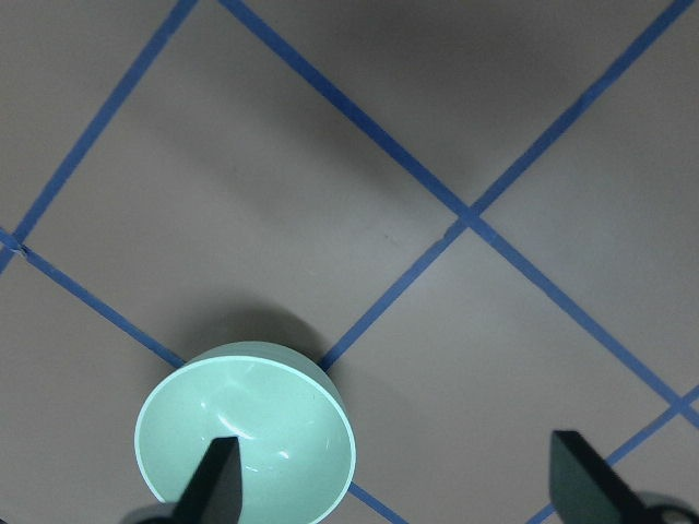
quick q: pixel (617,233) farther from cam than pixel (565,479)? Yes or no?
yes

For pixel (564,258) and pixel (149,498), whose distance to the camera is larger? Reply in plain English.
pixel (149,498)

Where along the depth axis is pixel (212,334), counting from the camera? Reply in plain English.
Its depth is about 38.4 centimeters.

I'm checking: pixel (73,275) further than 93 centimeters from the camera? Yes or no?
no

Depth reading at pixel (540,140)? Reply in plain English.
34.1 centimeters from the camera.

